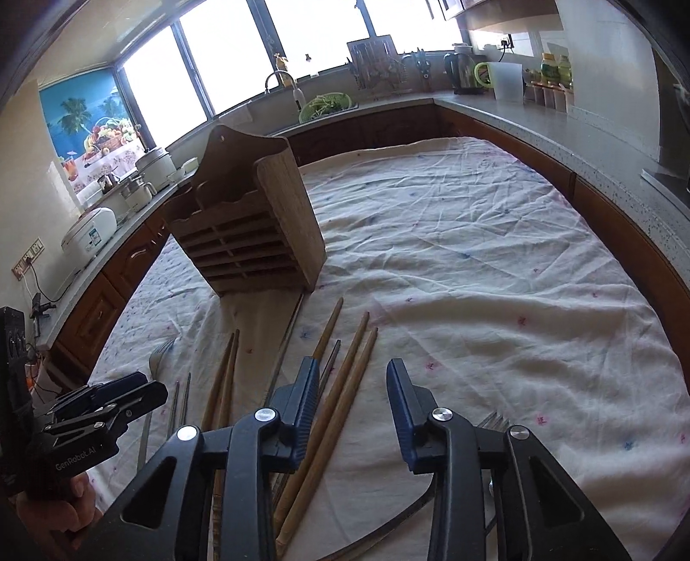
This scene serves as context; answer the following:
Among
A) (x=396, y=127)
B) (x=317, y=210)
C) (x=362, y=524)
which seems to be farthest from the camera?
(x=396, y=127)

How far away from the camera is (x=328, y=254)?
0.308 meters

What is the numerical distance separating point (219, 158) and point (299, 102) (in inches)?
56.83

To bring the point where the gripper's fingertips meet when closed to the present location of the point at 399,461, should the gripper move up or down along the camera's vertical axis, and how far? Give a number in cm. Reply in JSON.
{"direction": "down", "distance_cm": 6.5}

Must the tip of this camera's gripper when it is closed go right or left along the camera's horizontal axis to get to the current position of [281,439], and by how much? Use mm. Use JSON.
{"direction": "left", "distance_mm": 23}

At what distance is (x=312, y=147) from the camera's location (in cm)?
111.5

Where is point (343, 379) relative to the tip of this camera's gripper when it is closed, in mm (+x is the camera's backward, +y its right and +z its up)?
(-61, -6, -26)

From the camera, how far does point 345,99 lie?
1.140 m

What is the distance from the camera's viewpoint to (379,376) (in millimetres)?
185

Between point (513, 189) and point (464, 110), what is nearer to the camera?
point (513, 189)

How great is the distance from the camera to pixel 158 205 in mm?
1074

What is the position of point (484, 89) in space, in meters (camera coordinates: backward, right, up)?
(-0.861, 0.645, 0.992)

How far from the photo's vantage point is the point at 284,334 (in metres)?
0.237

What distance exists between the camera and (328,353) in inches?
8.31

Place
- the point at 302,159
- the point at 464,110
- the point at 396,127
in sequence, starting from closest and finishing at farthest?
1. the point at 464,110
2. the point at 396,127
3. the point at 302,159

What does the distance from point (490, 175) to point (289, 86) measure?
158.3cm

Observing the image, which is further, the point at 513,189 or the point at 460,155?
the point at 460,155

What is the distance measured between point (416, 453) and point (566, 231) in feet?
0.964

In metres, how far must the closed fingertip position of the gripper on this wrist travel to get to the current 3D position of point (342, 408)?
0.061

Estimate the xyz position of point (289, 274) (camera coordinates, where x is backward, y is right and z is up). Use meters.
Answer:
(-0.259, -0.061, 0.022)

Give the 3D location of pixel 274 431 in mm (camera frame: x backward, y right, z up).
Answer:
(-74, -24, -43)

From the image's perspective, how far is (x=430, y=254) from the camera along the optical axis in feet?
0.838

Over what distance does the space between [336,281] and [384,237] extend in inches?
3.09

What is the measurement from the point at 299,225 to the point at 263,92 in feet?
6.148

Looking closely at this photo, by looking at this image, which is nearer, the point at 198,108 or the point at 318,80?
the point at 318,80

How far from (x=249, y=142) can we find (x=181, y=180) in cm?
149.7

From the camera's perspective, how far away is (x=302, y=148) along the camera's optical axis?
111.6 centimetres
